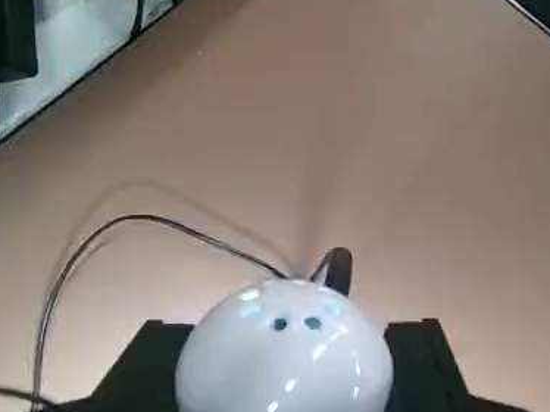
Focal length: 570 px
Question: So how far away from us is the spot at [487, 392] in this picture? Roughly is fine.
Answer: It's 48 centimeters away.

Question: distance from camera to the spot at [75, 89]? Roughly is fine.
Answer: Somewhere near 52 centimeters.

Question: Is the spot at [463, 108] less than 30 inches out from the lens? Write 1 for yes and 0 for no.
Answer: 1

